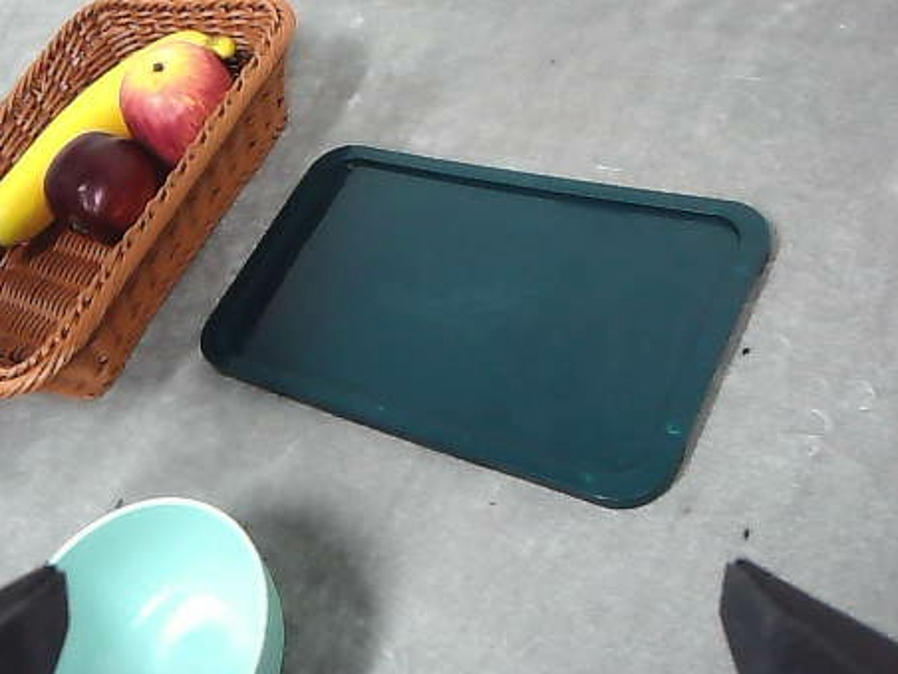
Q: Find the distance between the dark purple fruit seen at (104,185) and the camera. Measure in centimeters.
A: About 50.9 cm from the camera.
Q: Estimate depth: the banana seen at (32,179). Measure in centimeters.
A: Depth: 54.9 cm.
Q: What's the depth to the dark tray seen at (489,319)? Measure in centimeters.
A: It's roughly 44.6 cm from the lens.
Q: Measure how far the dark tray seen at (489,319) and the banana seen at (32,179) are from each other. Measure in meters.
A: Around 0.301 m, point to point.
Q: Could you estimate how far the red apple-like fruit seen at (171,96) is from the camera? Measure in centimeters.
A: Roughly 51.8 cm from the viewpoint.
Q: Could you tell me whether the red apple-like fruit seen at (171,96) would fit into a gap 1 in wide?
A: No.
